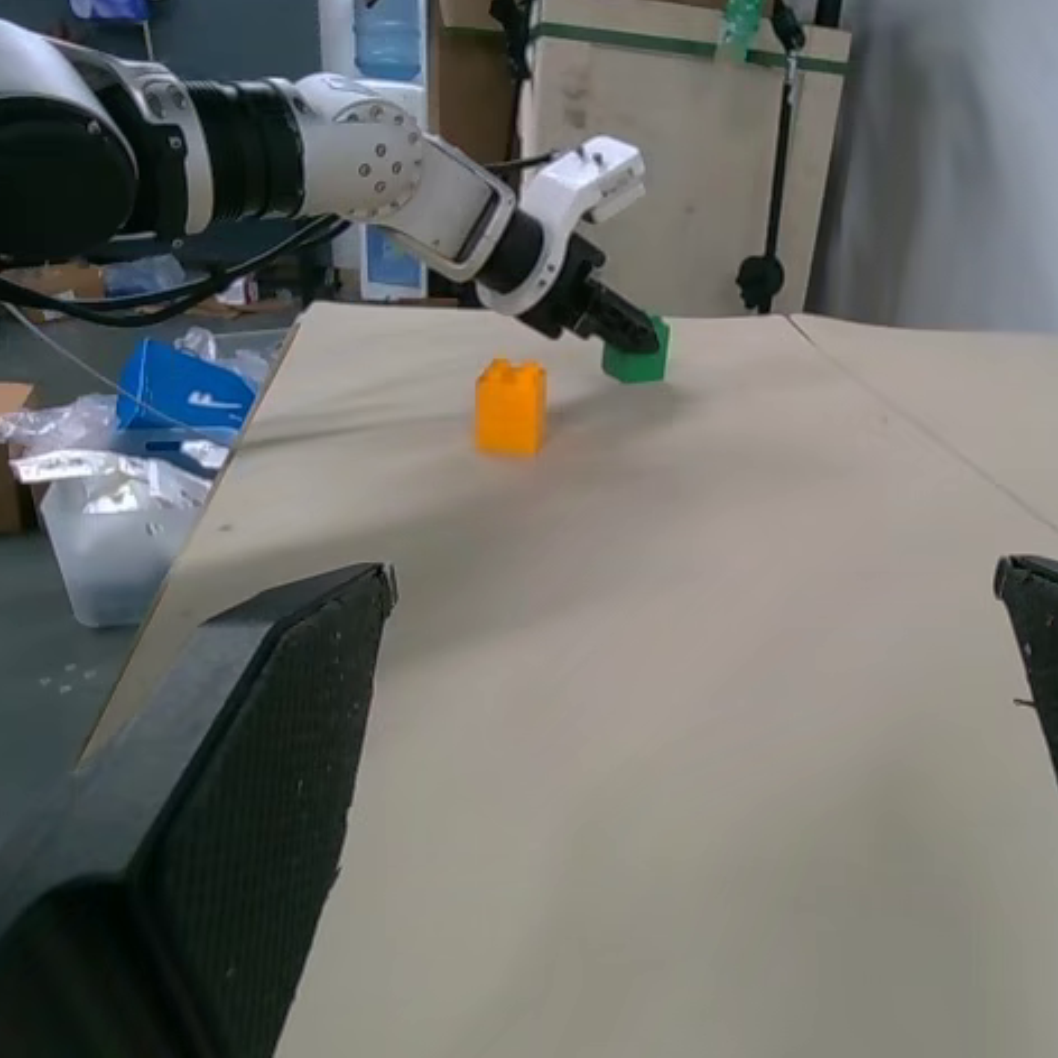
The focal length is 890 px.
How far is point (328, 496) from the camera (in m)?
0.399
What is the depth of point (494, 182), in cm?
45.1
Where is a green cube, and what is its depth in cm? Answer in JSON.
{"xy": [630, 368], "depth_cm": 57.1}
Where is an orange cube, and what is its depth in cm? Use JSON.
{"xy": [509, 402], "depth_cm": 44.4}
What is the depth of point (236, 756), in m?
0.064
